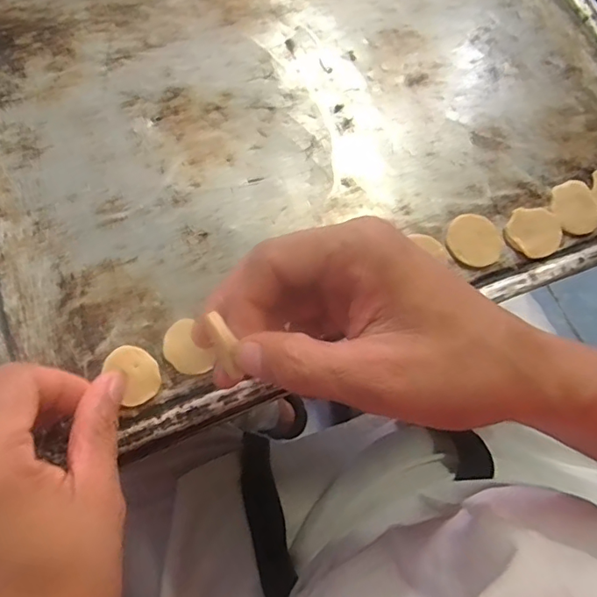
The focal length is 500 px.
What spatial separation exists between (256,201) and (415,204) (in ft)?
0.315

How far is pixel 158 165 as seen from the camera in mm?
299

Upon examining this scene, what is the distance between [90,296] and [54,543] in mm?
136

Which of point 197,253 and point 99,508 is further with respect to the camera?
point 197,253

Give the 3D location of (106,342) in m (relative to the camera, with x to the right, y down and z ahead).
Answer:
(-0.107, 0.024, 0.266)

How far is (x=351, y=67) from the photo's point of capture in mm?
336

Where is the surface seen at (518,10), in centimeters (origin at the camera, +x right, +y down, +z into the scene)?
(15.0, -20.3, 37.1)

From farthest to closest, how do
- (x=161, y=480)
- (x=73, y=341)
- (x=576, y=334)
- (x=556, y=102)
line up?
(x=576, y=334)
(x=161, y=480)
(x=556, y=102)
(x=73, y=341)

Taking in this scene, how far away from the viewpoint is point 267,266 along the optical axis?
0.214 metres

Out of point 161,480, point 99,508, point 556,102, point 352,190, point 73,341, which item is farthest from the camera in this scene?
point 161,480

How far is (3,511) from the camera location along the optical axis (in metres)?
0.166

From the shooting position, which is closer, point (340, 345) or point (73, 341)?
point (340, 345)

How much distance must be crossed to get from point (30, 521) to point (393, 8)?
0.374m

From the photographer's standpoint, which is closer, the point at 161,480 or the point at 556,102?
the point at 556,102

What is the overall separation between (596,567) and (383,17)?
33.7 centimetres

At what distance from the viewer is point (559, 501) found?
11.94 inches

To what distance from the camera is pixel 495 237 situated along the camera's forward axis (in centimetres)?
31.6

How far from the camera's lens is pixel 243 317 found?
0.724 ft

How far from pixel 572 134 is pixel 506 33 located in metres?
0.085

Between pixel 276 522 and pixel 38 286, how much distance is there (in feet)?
0.948

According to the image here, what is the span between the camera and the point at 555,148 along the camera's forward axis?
0.341 meters

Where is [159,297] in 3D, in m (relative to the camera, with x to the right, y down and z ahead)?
(-0.081, -0.001, 0.279)

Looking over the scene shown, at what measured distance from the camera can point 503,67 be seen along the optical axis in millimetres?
354
